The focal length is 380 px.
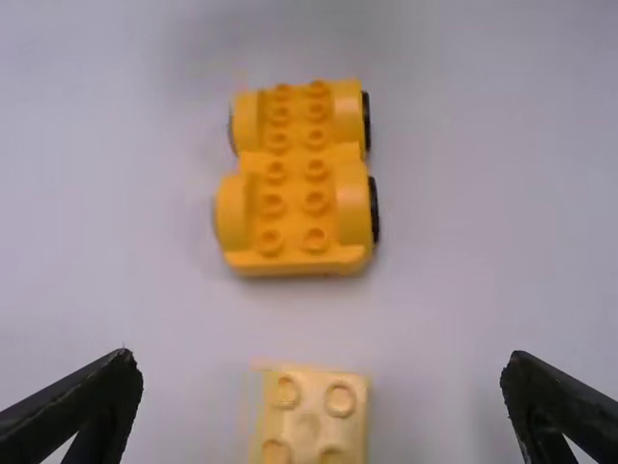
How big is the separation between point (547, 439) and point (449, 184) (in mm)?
106

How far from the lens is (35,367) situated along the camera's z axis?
0.474 ft

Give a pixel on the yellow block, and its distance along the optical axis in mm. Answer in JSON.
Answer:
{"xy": [311, 417], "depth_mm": 105}

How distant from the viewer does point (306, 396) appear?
0.354 ft

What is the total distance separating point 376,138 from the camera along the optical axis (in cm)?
18.2

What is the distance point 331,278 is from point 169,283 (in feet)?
0.221

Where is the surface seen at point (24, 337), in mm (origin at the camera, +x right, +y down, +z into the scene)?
(-119, 41, 151)

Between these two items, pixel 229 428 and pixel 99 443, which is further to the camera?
pixel 229 428

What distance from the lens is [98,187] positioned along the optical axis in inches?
7.43

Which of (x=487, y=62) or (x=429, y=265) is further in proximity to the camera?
(x=487, y=62)

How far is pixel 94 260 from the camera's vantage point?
16.6 centimetres

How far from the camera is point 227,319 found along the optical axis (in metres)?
0.145

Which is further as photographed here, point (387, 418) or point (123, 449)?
point (387, 418)

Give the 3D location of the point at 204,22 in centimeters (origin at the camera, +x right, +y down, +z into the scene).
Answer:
(-7.7, -14.4, 25.3)

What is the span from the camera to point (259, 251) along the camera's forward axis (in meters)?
0.133

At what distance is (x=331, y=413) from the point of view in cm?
10.4

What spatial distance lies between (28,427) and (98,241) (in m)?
0.126

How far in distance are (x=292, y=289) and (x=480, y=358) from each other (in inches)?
2.81
